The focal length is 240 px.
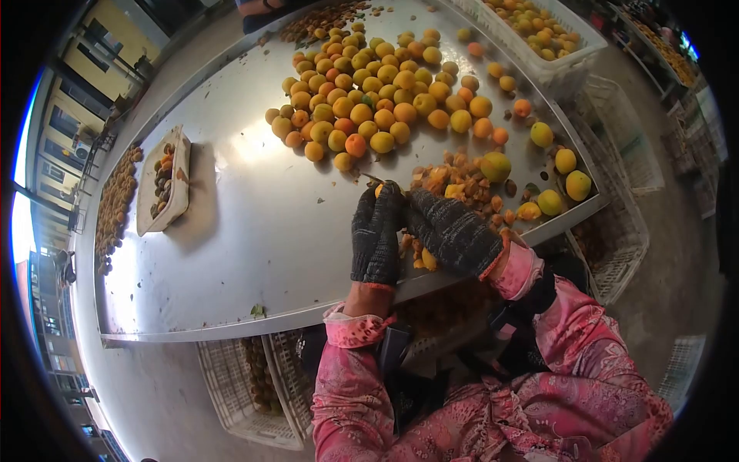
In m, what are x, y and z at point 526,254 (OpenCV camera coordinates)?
(0.178, 0.041, 0.233)

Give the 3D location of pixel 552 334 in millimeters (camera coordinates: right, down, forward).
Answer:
(228, 147, 211)

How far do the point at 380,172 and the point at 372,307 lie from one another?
27.3 cm

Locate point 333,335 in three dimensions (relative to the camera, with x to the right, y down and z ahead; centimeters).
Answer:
(-5.1, 14.4, 26.5)

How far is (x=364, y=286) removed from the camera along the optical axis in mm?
262

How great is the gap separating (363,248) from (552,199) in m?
0.33

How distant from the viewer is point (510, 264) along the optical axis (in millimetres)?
226

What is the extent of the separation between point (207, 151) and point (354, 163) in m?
0.48

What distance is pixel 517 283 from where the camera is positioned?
0.730 feet

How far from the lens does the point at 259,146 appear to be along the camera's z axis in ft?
18.41

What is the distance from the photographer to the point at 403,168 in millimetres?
453

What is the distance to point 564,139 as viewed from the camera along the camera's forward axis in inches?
13.26

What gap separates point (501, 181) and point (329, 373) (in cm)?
39.9

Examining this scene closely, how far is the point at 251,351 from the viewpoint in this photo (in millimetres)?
719

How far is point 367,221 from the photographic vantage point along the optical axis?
0.28 metres

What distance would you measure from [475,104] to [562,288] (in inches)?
13.99

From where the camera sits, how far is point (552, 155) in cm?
36.4

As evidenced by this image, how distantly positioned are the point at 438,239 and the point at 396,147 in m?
0.26
